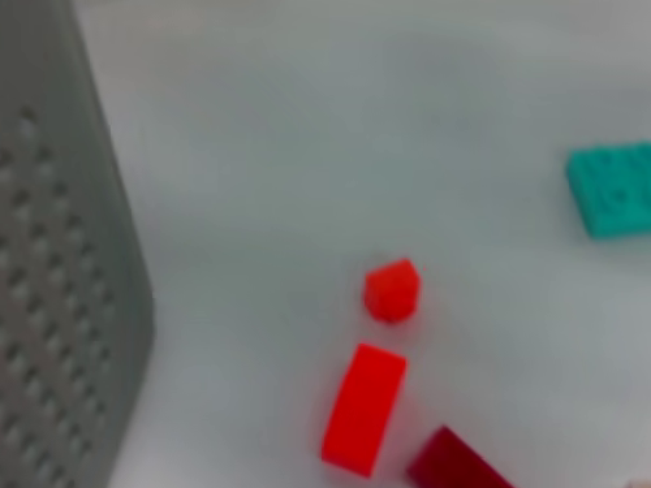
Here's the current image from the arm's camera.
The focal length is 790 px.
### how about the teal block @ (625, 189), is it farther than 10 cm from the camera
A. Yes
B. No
A.

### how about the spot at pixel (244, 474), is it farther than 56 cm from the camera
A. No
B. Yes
A.

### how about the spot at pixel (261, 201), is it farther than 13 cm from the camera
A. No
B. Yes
B.

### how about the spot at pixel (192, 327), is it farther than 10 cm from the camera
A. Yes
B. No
A.

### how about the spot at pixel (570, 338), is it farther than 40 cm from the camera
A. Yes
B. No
B.

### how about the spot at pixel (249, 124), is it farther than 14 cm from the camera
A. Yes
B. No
A.

